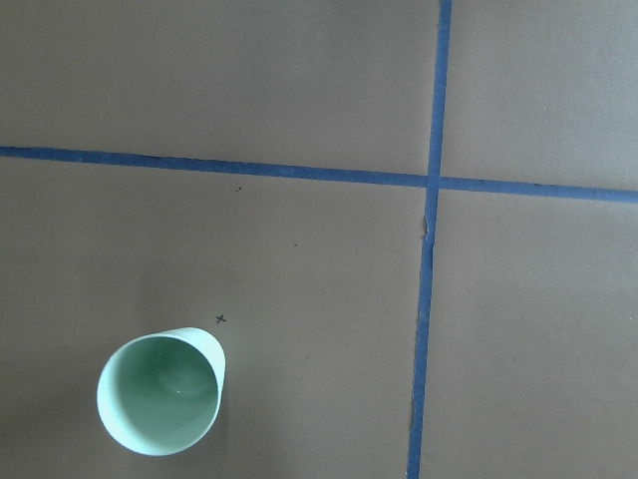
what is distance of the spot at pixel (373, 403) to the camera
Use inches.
14.8 in
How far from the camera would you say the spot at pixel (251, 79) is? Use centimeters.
37.6 cm
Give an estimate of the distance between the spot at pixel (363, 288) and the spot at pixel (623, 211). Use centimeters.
23.0 cm
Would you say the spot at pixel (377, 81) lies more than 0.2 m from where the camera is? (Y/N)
Y
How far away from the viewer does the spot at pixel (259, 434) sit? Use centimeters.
37.1 cm
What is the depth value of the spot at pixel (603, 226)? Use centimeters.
38.7 cm
